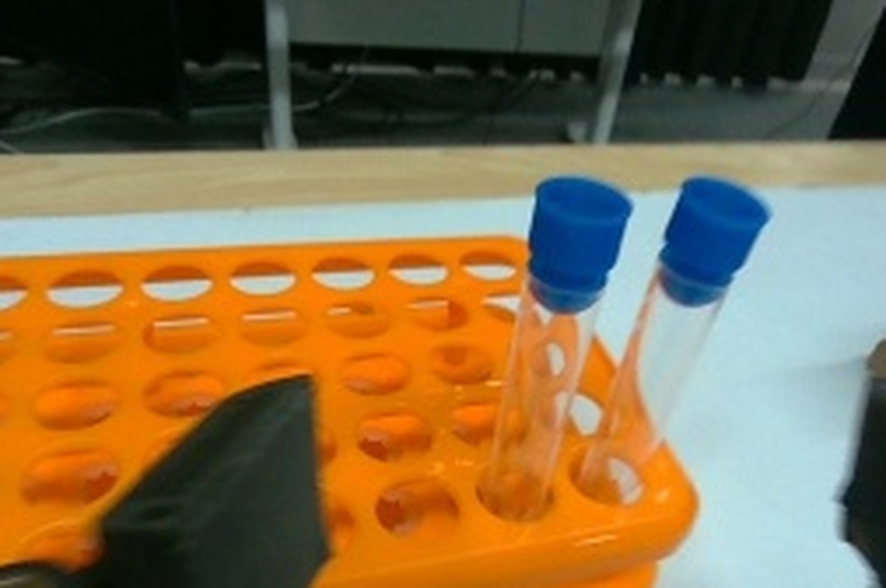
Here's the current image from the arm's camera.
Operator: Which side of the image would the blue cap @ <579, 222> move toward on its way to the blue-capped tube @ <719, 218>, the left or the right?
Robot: Right
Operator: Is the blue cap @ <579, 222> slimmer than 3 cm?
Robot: Yep
